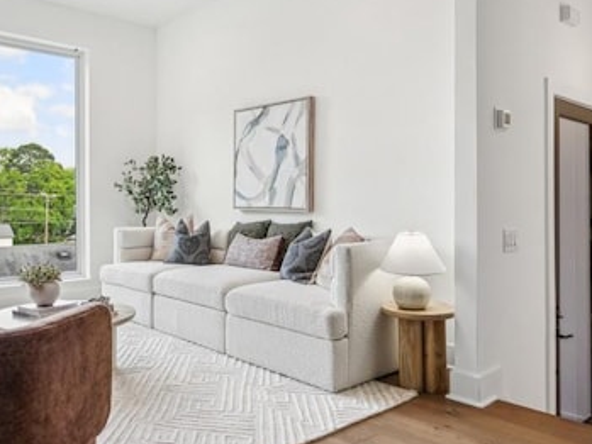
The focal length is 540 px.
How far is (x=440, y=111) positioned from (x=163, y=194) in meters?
3.18

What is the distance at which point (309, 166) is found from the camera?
14.8ft

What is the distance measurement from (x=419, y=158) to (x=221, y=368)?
1988 millimetres

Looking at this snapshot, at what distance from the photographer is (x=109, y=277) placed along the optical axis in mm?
4920

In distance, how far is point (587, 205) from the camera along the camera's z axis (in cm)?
434

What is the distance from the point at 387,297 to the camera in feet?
11.6

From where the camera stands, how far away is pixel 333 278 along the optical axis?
3341 millimetres

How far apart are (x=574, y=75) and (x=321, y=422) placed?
2978mm

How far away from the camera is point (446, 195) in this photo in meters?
3.73

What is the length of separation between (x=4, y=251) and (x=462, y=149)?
174 inches

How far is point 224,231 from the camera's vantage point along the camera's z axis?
16.9ft

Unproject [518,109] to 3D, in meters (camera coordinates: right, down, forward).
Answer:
(1.32, -0.69, 3.40)

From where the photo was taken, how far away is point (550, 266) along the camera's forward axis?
12.3 feet

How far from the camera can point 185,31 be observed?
18.9 ft

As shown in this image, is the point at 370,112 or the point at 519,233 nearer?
the point at 519,233

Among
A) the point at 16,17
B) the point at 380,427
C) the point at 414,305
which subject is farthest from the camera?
the point at 16,17

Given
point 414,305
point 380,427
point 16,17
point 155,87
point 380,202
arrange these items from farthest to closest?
point 155,87
point 16,17
point 380,202
point 414,305
point 380,427

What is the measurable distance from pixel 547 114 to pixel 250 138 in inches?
96.3

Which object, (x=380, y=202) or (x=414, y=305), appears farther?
(x=380, y=202)

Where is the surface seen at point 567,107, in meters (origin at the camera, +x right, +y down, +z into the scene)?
(1.85, -0.80, 3.95)

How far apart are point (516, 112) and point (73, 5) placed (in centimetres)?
449

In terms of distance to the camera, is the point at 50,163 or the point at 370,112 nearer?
the point at 370,112

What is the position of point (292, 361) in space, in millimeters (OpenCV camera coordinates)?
(-37, 862, 3371)
